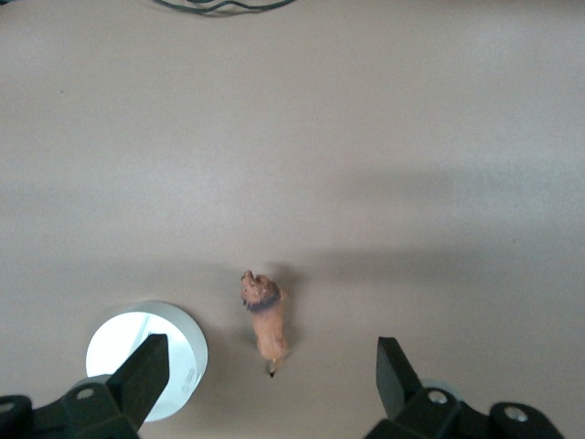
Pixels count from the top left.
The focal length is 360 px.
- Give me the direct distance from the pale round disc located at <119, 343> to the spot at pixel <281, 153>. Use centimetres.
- roughly 25.6 centimetres
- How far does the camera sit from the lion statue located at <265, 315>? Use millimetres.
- That's 322 millimetres.
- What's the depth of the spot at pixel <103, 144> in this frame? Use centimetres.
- Roughly 37.8 centimetres from the viewpoint.
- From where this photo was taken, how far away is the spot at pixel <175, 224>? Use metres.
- Estimated at 0.382 metres.
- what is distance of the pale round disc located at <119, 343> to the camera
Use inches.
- It's roughly 14.1 inches from the lens.
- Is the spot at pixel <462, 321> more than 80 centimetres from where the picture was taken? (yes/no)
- No
